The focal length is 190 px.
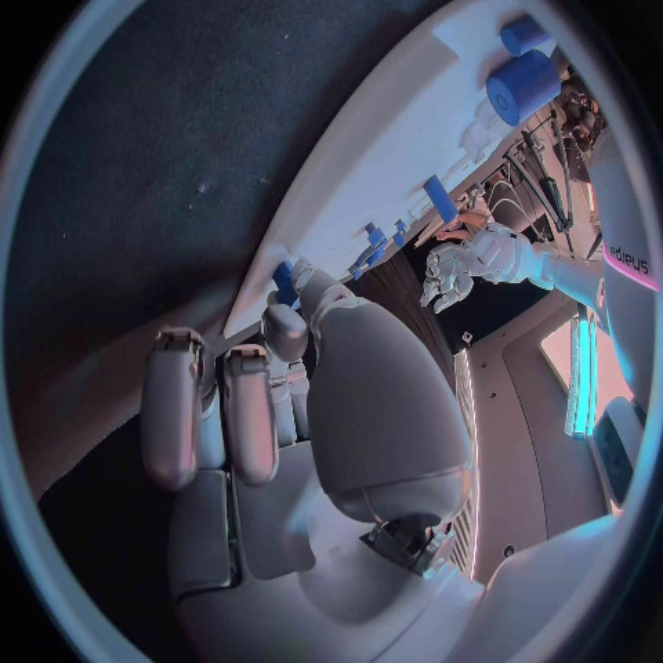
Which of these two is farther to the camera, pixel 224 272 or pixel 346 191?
pixel 224 272

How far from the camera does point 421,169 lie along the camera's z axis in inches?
3.94

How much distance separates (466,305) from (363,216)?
3039mm

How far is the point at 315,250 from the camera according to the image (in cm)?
11.3

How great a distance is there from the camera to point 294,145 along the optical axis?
0.200 feet

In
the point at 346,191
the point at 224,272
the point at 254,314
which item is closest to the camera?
the point at 346,191

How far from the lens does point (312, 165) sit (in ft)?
0.23

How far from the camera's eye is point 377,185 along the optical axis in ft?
0.29

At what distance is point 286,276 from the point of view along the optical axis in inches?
4.67

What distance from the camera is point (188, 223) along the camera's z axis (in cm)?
5.5

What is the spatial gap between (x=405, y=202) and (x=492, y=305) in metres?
3.23

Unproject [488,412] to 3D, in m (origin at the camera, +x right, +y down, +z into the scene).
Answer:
(1.676, 0.670, 1.425)

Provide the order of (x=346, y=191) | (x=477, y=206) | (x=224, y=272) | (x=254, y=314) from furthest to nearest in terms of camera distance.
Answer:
(x=477, y=206) > (x=254, y=314) > (x=224, y=272) > (x=346, y=191)

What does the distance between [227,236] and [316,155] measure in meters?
0.05

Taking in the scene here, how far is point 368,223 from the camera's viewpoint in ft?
0.43

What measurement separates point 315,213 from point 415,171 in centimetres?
7.8

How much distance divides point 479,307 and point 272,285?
3205 mm

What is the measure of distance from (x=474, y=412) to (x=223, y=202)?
235.6 centimetres

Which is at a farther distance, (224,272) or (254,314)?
(254,314)

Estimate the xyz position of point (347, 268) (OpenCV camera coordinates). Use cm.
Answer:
(3.5, -8.3, 29.9)

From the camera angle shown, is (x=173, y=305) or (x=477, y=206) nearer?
(x=173, y=305)

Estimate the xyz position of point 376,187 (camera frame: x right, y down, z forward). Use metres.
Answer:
(0.027, -0.063, 0.088)

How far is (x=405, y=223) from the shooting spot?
27.9cm
